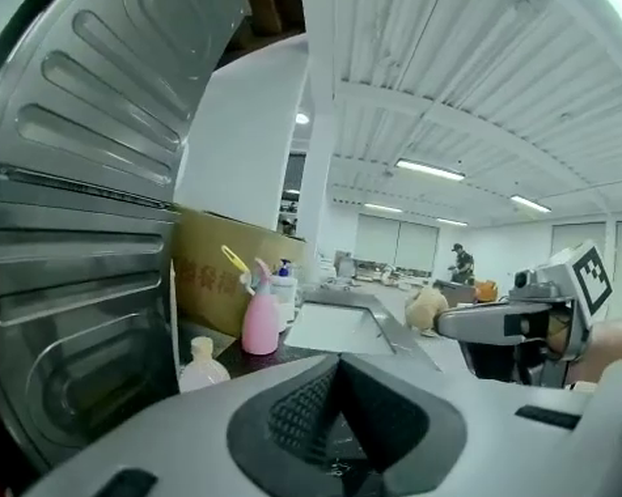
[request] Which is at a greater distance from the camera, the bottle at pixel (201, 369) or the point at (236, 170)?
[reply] The point at (236, 170)
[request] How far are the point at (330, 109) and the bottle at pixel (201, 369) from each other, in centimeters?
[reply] Around 249.5 centimeters
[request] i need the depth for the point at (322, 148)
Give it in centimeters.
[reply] Around 215.3 centimeters
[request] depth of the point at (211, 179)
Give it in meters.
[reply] Around 1.326 meters
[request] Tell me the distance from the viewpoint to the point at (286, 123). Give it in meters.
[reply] Around 1.299 meters
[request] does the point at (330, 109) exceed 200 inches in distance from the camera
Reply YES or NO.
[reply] NO
